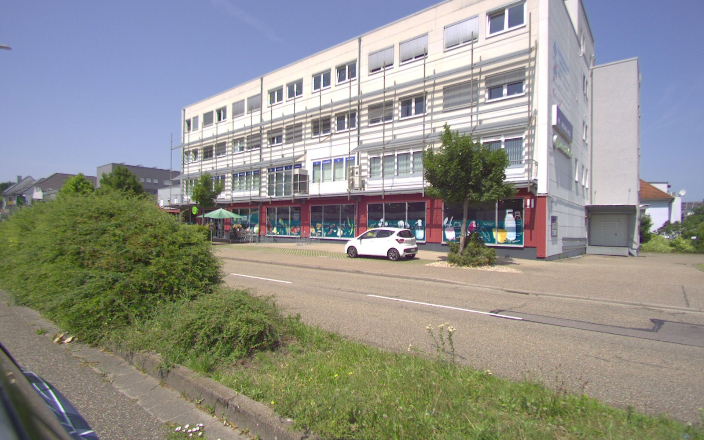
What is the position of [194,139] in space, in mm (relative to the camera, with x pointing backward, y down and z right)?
(-39519, -8305, -16482)

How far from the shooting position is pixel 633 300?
8516 mm

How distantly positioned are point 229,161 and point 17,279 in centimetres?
2965

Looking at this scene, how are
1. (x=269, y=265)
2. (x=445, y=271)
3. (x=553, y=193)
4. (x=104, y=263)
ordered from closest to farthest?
1. (x=104, y=263)
2. (x=445, y=271)
3. (x=269, y=265)
4. (x=553, y=193)

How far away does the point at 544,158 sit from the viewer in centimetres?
1759

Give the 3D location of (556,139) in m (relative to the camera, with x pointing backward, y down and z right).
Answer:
(-18.54, -3.91, 10.65)

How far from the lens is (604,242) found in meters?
28.8

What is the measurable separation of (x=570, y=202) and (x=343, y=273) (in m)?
16.8

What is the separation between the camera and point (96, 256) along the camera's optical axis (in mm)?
5069

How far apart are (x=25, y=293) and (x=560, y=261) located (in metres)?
19.8

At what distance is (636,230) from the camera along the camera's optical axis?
2736 cm

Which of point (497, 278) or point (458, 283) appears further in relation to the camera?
point (497, 278)

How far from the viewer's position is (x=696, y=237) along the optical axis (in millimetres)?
41893

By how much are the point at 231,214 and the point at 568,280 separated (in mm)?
27032

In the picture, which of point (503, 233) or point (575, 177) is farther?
point (575, 177)

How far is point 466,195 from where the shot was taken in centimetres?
1472

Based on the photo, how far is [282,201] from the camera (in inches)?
1177

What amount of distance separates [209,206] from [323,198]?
8.96 m

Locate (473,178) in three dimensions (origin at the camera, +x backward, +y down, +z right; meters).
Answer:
(-14.19, -1.51, 4.91)

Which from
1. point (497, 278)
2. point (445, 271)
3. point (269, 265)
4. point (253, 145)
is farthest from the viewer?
point (253, 145)

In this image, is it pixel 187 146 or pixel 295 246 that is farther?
pixel 187 146

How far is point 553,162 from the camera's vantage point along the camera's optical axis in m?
18.7

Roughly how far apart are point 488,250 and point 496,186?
2.59 meters
